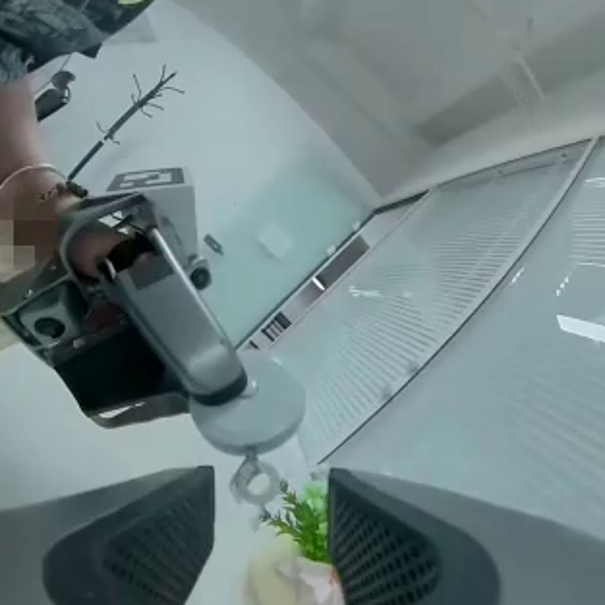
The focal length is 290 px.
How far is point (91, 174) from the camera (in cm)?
215.5
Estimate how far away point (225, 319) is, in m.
2.560
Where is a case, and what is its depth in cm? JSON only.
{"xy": [246, 406], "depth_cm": 12.3}
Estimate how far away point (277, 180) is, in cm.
233.9
